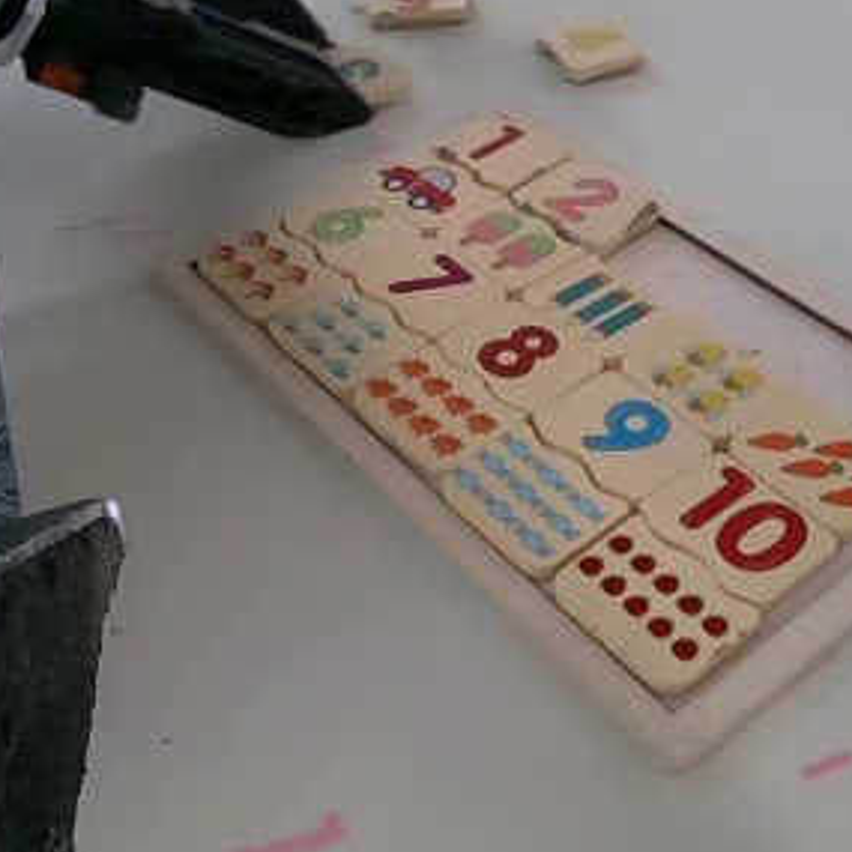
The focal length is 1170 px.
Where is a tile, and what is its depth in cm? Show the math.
Location: (641, 596)
Endpoints: (590, 551), (718, 664)
Size in pixels = √((718 − 590)² + (664 − 551)²) = 171 px
Real size ≈ 3.6 cm
Distance from the camera = focal length × real size ÷ size in pixels = 1170 × 3.6 ÷ 171 = 24.6 cm
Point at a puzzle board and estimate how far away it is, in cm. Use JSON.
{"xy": [683, 491], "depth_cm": 25.7}
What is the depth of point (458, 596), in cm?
24.7
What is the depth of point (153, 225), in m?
0.35
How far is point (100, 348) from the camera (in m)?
0.31
